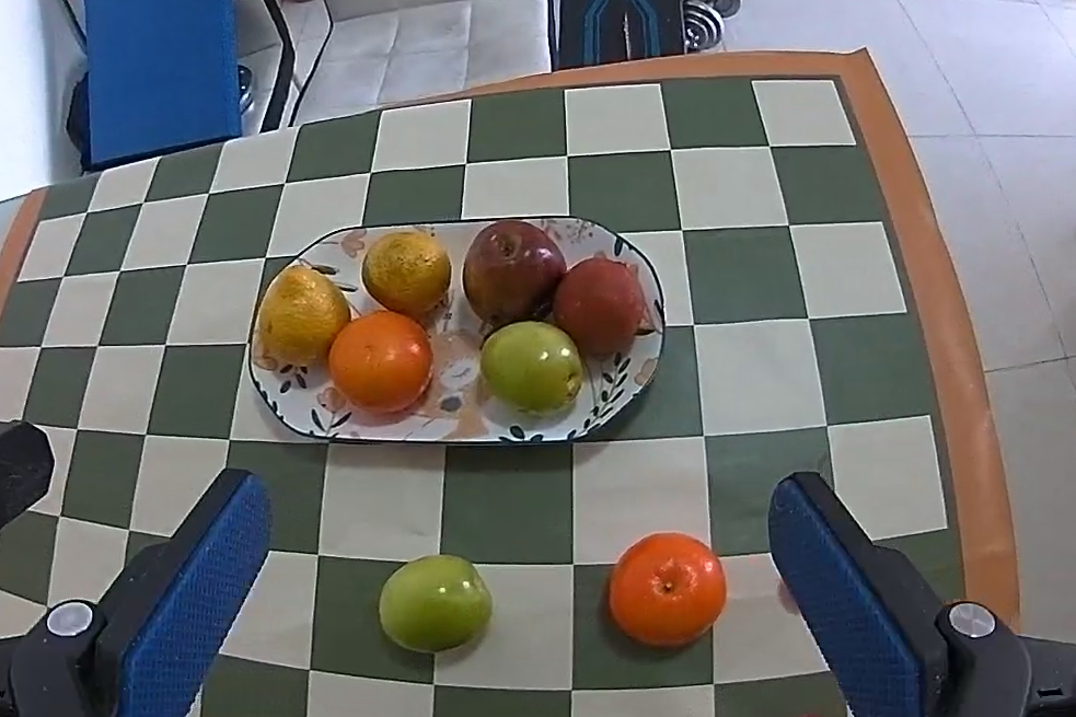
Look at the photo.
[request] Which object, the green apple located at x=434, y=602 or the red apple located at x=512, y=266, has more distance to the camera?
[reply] red apple
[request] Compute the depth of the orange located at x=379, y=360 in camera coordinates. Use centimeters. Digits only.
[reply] 39
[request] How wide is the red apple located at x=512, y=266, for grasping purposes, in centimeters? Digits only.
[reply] 6
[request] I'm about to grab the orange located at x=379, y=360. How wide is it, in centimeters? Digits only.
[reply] 6
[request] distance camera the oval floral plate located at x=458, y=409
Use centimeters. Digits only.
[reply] 42
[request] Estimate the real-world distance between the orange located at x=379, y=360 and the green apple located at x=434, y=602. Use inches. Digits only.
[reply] 6
